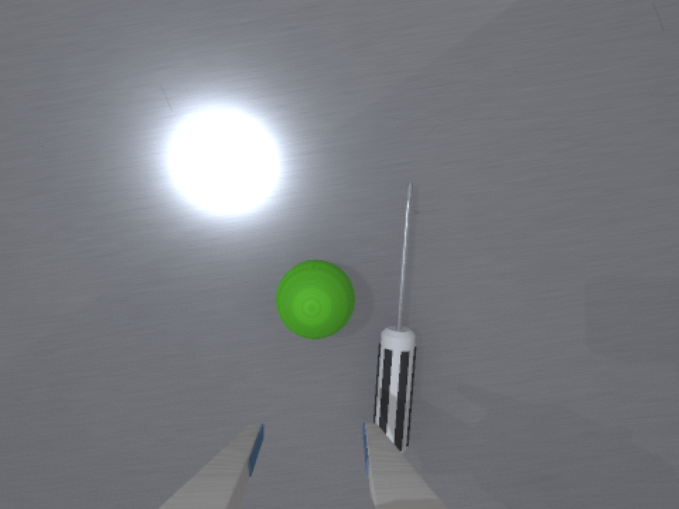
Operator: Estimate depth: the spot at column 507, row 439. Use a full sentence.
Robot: The distance between the lens and the spot at column 507, row 439 is 26.0 centimeters.
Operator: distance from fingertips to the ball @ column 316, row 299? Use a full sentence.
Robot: From the end effector fingertips to the ball @ column 316, row 299 it is 8.1 centimeters.
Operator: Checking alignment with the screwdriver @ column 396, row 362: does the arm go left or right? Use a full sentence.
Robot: To center on the screwdriver @ column 396, row 362, the arm must translate right.
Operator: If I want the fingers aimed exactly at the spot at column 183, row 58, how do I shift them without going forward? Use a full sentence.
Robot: Before approaching the spot at column 183, row 58, the arm must first move 8.1 centimeters left and 15.5 centimeters up.
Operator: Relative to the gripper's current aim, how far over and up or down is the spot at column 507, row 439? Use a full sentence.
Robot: The planar move that aligns the end effector with the spot at column 507, row 439 is 10.9 centimeters right and 6.8 centimeters down.
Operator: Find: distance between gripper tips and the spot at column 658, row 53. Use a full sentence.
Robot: The spot at column 658, row 53 lies roughly 26.4 centimeters from the fingertips.
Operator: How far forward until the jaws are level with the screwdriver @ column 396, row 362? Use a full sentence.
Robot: The gripper's remaining advance to be level with the screwdriver @ column 396, row 362 is 9.6 centimeters.
